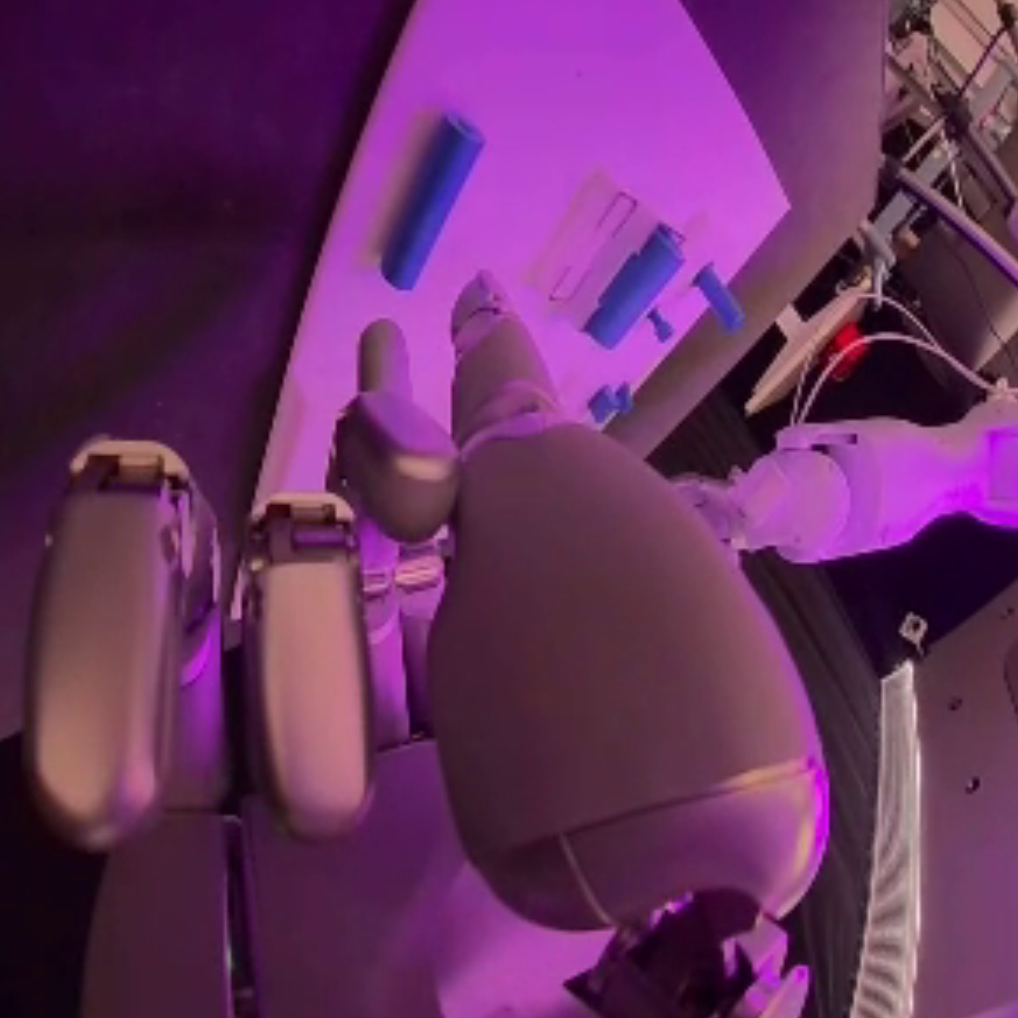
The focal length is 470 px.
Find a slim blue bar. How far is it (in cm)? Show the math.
Location: (432, 197)
Opposite edges: (389, 281), (465, 123)
Apparent span = sqrt((465 - 389)^2 + (281 - 123)^2) = 175 px
Physical span: about 4.8 cm
Distance = focal length * physical span / apparent span = 470 * 4.8 / 175 = 12.9 cm
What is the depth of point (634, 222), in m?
0.204
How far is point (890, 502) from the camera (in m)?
0.345
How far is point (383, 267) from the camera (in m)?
0.152
